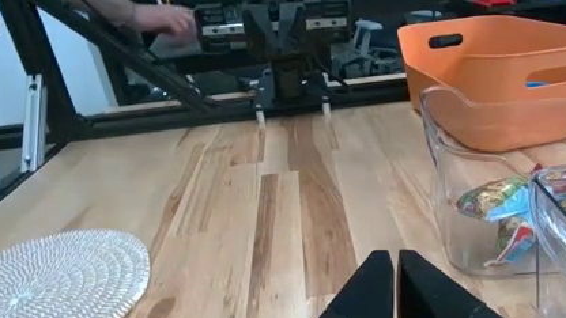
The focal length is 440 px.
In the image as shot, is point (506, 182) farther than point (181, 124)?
No

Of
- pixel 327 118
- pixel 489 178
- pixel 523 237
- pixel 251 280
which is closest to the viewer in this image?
pixel 523 237

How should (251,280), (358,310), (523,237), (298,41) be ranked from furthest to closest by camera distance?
1. (298,41)
2. (251,280)
3. (523,237)
4. (358,310)

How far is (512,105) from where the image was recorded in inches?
18.43

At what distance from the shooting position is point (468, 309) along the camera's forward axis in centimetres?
6.7

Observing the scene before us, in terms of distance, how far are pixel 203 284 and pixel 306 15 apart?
341mm

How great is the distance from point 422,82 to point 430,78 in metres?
0.035

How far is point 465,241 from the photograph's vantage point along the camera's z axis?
33.8 cm

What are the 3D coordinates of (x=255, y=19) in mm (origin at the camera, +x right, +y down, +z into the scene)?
(-28, -155, 516)

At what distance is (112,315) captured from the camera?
0.340 meters

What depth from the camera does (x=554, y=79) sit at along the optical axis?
1.511 ft

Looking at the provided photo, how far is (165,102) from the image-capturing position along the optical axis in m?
0.843

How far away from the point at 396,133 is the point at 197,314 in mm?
377

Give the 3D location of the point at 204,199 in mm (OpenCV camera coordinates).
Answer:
(-84, 46, 507)

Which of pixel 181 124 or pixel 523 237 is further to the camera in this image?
pixel 181 124

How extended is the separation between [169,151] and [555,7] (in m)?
2.431

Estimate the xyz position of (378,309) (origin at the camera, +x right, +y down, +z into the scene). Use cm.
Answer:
(1.6, 2.5, 7.0)

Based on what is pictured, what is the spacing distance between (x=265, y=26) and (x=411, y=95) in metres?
0.270

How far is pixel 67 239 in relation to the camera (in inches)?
17.92

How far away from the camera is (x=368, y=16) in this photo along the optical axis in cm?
118.3

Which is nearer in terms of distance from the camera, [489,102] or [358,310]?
[358,310]

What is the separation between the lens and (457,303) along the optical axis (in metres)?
0.069

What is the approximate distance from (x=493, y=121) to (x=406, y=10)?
0.788 m
